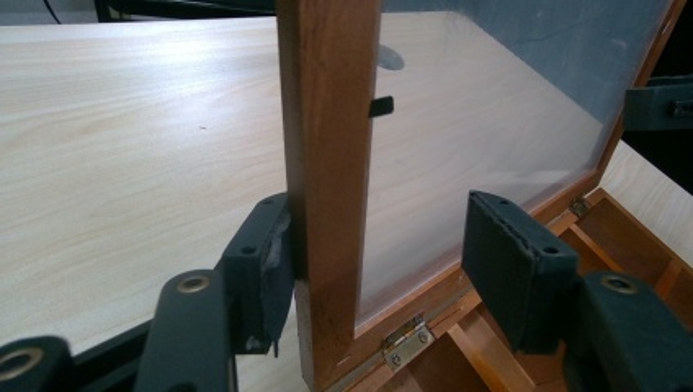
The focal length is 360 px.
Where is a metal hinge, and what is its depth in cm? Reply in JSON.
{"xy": [412, 338], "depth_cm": 14.1}
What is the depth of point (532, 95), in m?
0.151
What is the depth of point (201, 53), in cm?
29.6
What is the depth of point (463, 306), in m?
0.167
